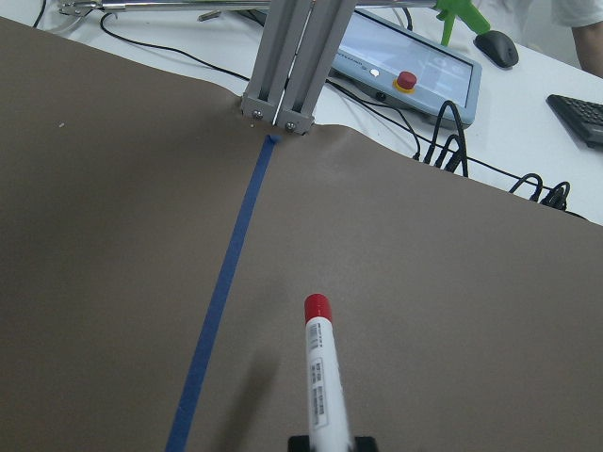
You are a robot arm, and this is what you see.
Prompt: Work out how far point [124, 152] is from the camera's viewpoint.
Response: approximately 354 mm

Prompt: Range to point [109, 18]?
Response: approximately 627 mm

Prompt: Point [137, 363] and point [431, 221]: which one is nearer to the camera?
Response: point [137, 363]

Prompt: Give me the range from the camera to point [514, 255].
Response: approximately 421 mm

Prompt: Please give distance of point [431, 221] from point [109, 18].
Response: approximately 540 mm

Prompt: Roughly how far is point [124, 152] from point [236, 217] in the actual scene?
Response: approximately 106 mm

